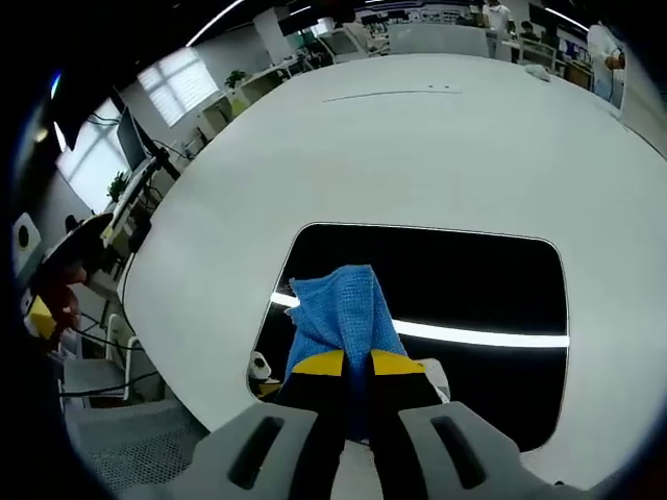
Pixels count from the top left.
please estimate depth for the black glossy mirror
The scene depth at the black glossy mirror is 4.6 inches.

